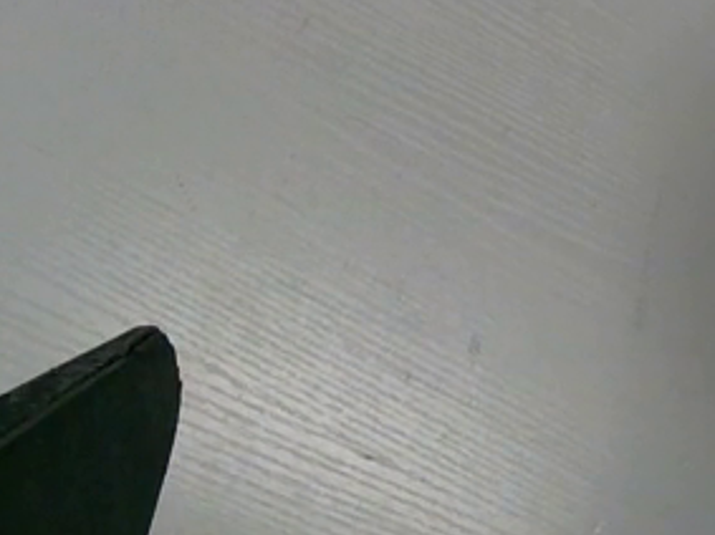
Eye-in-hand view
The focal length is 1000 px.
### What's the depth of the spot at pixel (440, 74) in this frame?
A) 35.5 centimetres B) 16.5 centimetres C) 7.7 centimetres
A

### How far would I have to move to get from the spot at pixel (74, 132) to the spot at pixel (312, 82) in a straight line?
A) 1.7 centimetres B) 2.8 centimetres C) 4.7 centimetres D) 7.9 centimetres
D

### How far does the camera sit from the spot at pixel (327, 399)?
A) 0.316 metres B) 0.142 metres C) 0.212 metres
A

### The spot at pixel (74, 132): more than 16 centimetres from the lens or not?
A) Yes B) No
A

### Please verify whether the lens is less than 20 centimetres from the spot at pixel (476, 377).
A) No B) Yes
A

